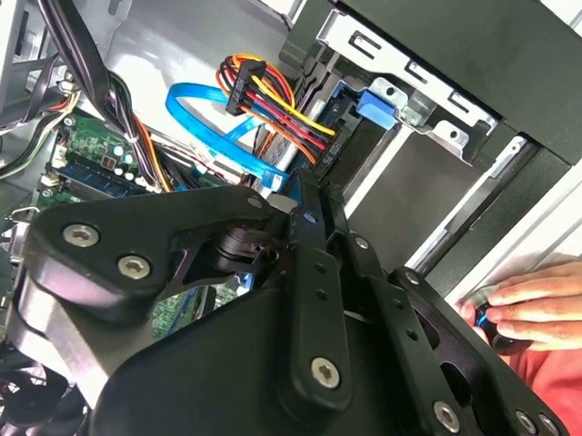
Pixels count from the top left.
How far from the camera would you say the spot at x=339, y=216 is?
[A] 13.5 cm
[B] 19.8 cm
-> [A]
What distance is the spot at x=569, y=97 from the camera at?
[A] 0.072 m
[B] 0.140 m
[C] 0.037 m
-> [B]
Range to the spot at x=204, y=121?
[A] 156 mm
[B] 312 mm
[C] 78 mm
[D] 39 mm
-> [B]
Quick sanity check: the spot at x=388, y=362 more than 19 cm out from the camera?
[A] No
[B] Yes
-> [A]
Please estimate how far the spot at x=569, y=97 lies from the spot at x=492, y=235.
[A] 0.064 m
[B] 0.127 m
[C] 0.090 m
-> [A]
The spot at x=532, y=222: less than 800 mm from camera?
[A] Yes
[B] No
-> [A]
